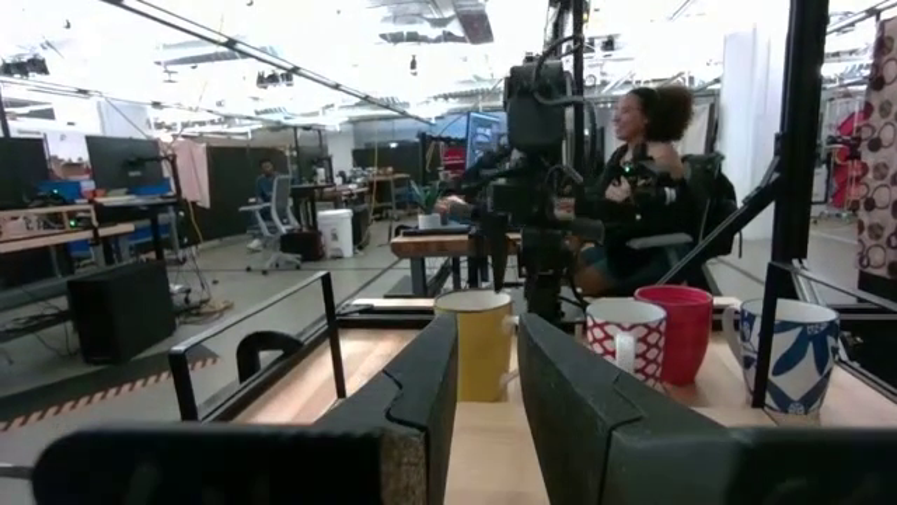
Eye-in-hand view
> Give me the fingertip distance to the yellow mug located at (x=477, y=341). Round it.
0.39 m
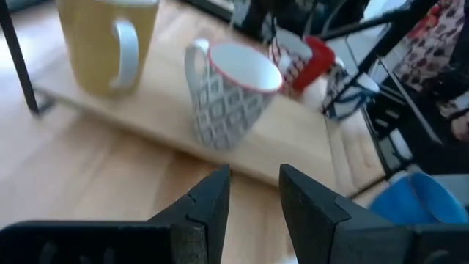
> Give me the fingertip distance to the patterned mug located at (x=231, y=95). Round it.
0.13 m
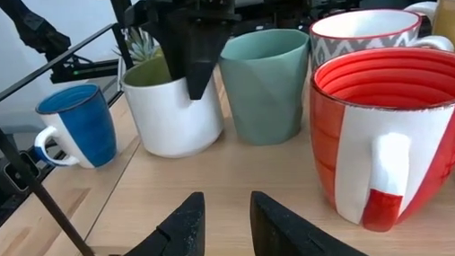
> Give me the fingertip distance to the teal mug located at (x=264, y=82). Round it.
0.18 m
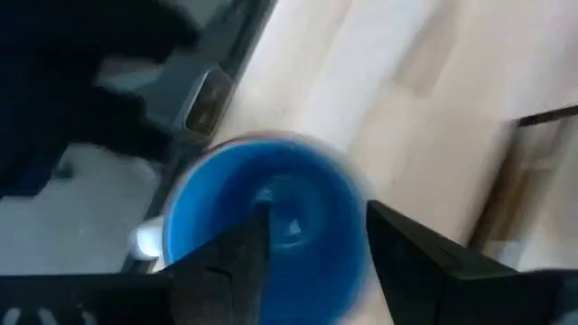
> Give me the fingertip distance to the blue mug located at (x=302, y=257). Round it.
0.10 m
